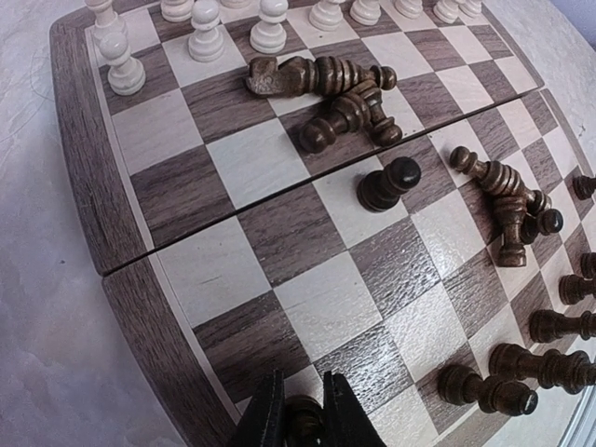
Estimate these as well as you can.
> Tell me the distance from the camera to the spot at pixel (257, 394). A rough figure will do.
79 millimetres.
> Which is nearer to us in this shot, the spot at pixel (561, 307) or the spot at pixel (142, 69)?
The spot at pixel (142, 69).
> what is distance of the spot at pixel (266, 49) to the camera
A rough figure will do.
130 millimetres.
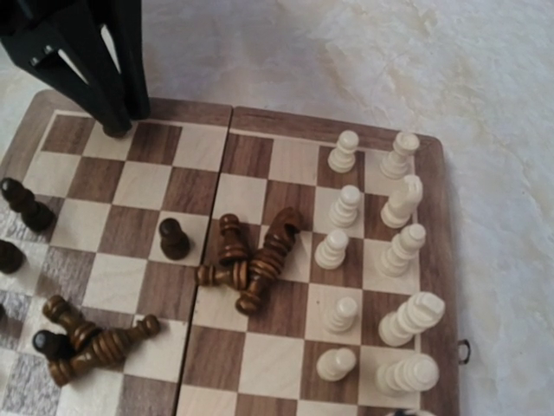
> Tell me the distance from the camera to the spot at pixel (461, 159). A rough figure will do.
314 millimetres.
> Which is nearer to us in this shot, the spot at pixel (151, 45) or the spot at pixel (351, 278)?
The spot at pixel (351, 278).
> what is distance of the spot at pixel (350, 256) to the camera
A rough figure will do.
244 millimetres.
